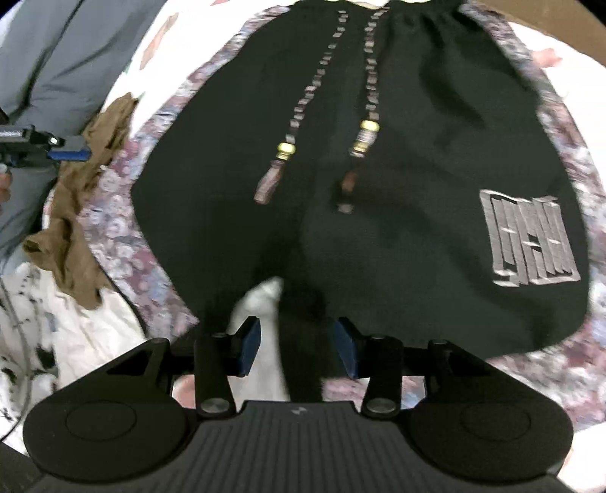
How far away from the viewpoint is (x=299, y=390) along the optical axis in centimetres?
22.4

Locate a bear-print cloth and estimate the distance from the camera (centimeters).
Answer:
[125,243], 32.5 centimeters

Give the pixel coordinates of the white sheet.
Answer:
(261, 334)

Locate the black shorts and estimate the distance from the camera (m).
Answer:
(378,171), 0.244 m

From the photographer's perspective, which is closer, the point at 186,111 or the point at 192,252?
the point at 192,252

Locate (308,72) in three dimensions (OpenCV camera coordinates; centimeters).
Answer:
(1.0, -23.1, 29.6)

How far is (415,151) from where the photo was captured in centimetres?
23.7

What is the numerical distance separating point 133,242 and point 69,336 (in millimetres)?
224

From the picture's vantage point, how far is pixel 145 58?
0.462m

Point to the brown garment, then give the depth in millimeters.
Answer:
(72, 228), 370 millimeters

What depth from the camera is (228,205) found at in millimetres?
287

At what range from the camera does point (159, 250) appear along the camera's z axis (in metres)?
0.304

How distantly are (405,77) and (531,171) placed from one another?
17.0 cm

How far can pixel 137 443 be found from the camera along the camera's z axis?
40mm

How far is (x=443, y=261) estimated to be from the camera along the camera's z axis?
0.210 metres

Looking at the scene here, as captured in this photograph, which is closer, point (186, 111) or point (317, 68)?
point (317, 68)

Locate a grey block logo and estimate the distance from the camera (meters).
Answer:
(530, 239), 0.184 meters

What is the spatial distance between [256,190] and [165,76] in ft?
1.315

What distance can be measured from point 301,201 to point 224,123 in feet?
0.539

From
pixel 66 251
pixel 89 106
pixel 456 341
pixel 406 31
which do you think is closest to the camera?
pixel 456 341

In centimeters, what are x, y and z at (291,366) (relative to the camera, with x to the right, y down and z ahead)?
(-0.8, 9.3, 23.1)

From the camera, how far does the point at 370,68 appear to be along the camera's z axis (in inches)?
10.52
